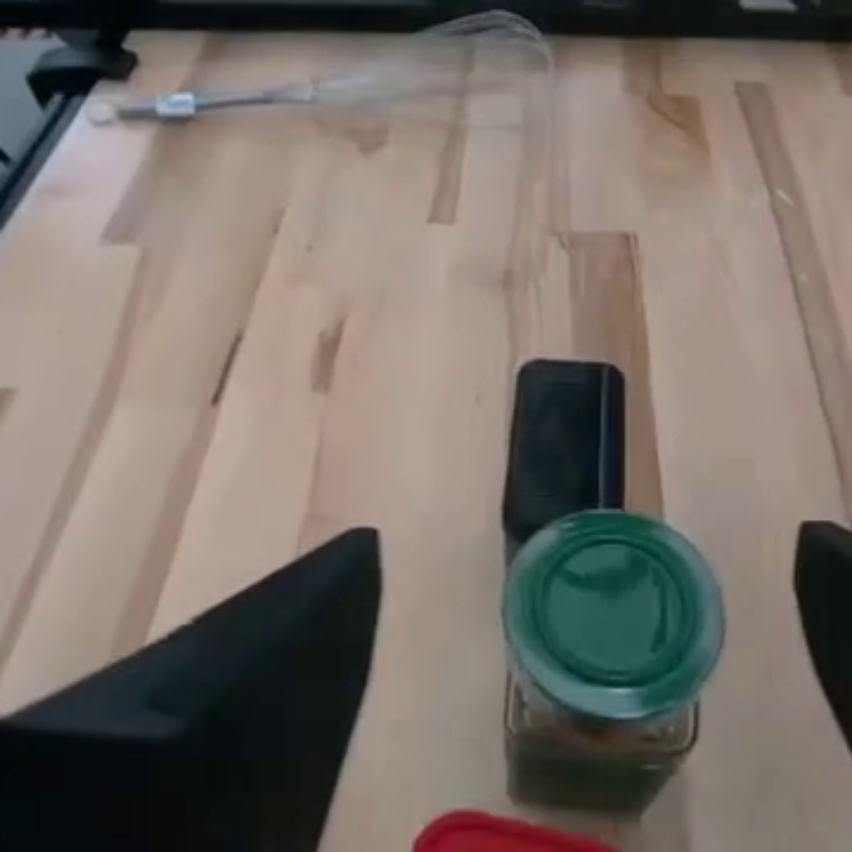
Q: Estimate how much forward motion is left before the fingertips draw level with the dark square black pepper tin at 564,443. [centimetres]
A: around 9.7 centimetres
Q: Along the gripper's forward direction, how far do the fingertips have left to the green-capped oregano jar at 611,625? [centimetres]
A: around 3.2 centimetres
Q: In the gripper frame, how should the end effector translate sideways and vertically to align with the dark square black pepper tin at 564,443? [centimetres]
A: 0.1 centimetres right, 2.1 centimetres down
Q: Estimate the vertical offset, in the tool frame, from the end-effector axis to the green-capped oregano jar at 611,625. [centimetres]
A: 3.4 centimetres down
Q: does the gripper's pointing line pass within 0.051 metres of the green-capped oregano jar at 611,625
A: yes
